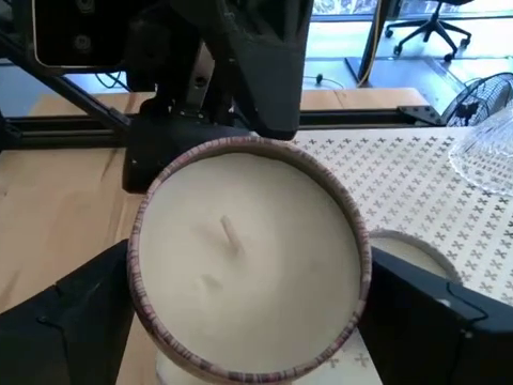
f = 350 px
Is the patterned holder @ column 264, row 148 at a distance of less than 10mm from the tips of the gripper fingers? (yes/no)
No
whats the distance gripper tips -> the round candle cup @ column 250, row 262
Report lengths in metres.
0.024m
